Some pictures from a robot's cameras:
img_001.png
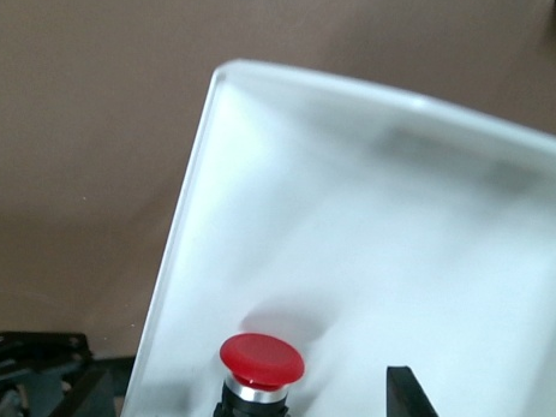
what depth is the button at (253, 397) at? 20.1 cm
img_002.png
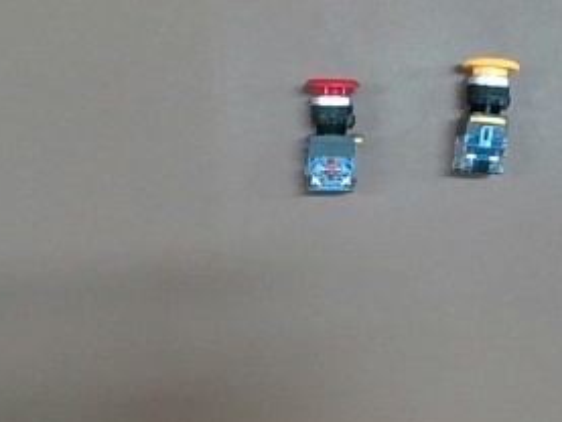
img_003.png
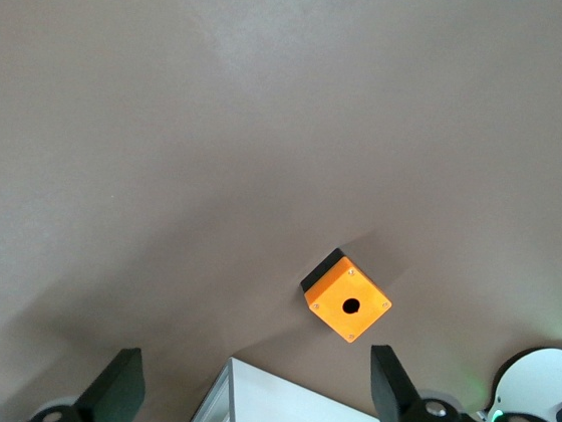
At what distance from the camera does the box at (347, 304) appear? 47.5 cm
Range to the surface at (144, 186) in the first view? 36.6 cm
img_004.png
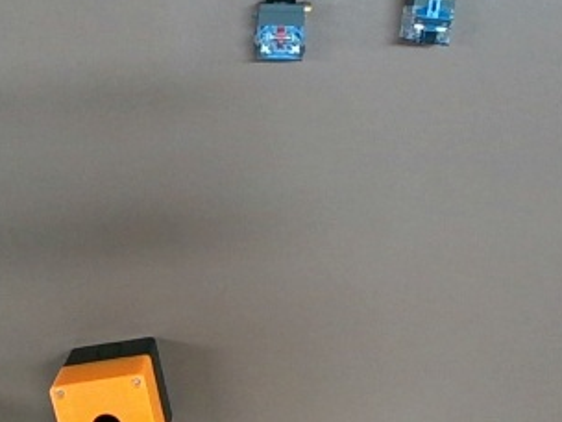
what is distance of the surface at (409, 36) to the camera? 50.0 cm
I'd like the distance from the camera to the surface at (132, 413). 53.9 cm
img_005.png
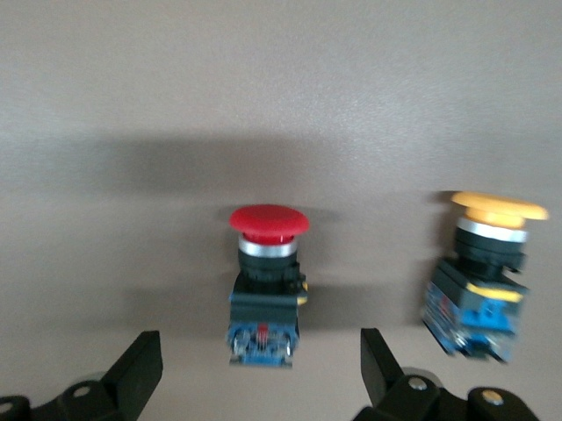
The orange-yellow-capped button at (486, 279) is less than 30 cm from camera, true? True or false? true
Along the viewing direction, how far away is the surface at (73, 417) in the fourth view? 53.9 cm
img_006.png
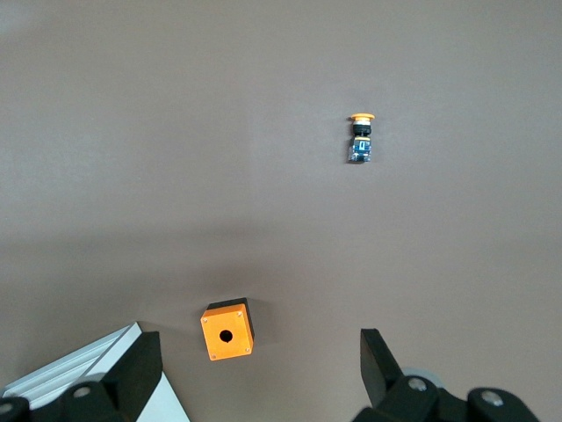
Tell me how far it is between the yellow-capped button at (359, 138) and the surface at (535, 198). 33.4 cm
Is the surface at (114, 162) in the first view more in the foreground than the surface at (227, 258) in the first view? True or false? false
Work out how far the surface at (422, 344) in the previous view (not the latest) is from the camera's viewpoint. 19.5 cm
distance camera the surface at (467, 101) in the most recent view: 57.2 cm
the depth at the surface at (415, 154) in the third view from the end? 54.9 cm
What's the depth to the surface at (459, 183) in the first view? 22.4 cm
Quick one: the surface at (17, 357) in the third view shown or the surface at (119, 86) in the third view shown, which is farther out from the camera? the surface at (17, 357) in the third view shown
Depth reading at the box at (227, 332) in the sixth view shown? 57.4 cm
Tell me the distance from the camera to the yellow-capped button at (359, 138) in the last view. 55.0 cm
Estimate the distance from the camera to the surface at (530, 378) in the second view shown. 58.3 cm
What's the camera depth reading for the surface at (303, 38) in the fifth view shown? 16.3 cm
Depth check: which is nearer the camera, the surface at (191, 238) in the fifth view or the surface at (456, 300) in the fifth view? the surface at (456, 300) in the fifth view
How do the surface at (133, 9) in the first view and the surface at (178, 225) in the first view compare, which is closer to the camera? the surface at (178, 225) in the first view
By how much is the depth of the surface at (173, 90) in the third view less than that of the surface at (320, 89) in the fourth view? 10.5 cm
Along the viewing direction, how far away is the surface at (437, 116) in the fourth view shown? 54.1 cm
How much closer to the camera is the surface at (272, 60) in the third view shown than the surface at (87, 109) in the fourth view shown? 10.2 cm
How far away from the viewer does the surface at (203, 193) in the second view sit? 58.7 cm
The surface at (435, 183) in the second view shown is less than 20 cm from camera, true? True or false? false
